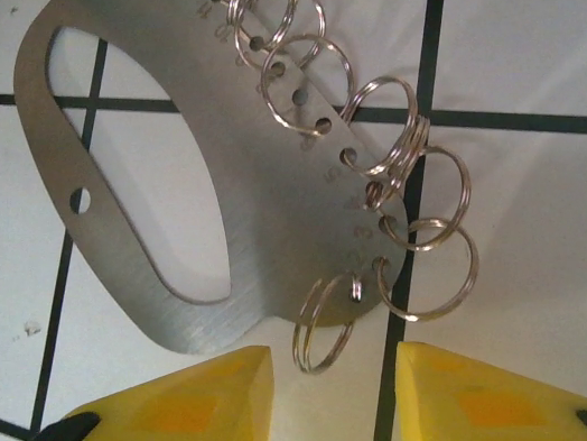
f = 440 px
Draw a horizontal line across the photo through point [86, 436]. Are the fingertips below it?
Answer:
No.
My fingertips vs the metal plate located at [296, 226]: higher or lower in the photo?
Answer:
The fingertips are lower in the photo.
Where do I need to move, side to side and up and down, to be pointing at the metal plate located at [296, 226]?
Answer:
That's 0.9 cm to the left and 1.8 cm up.
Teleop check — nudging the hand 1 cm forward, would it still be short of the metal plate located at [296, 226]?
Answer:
yes
